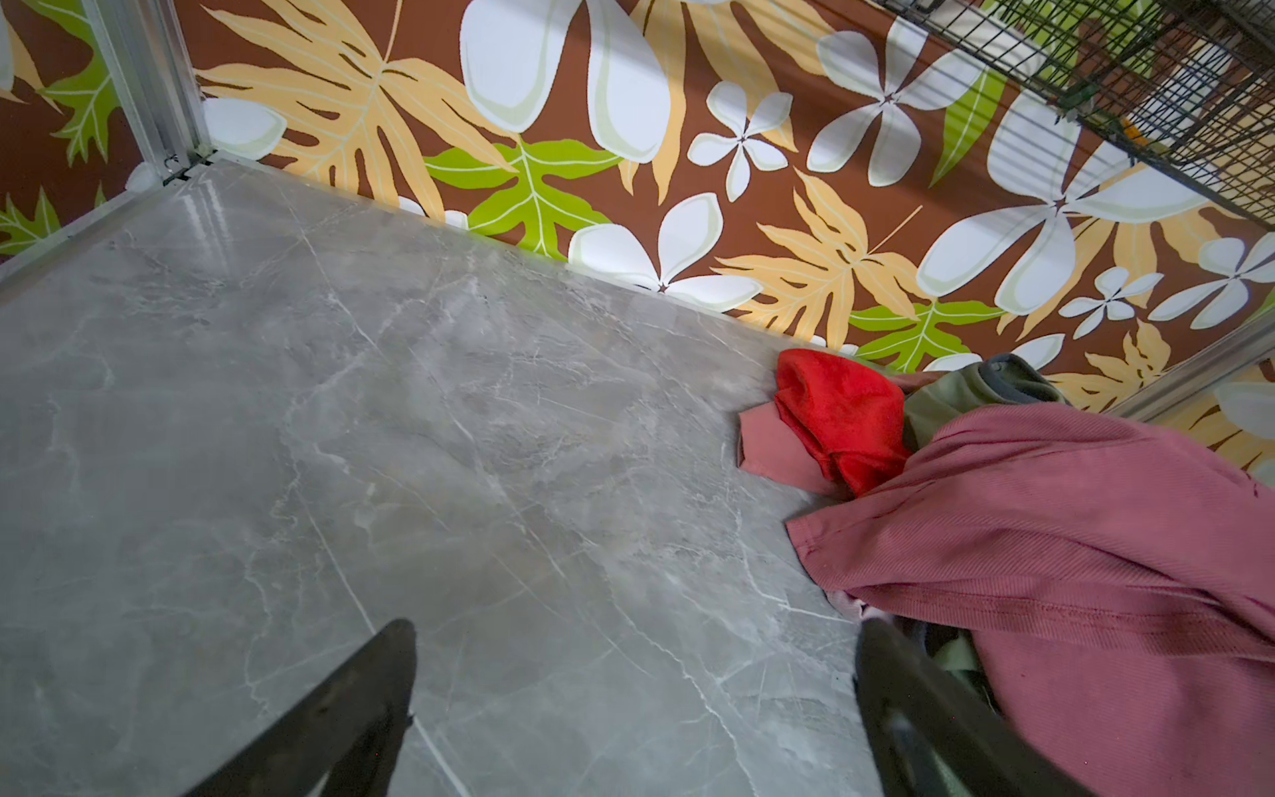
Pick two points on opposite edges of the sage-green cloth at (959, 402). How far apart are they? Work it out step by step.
True size ~ 13.3 cm
Edges: (904, 420), (1042, 376)
Size in pixels = sqrt((1042 - 904)**2 + (420 - 376)**2) = 145 px
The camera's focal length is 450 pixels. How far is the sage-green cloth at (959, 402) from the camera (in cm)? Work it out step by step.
Depth = focal length * true size / size in pixels = 450 * 13.3 / 145 = 41.3 cm
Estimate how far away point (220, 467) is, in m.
0.242
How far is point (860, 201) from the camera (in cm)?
46.3
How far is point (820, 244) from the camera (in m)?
0.495
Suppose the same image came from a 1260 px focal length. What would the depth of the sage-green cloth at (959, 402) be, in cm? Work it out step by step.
Depth = focal length * true size / size in pixels = 1260 * 13.3 / 145 = 115.6 cm
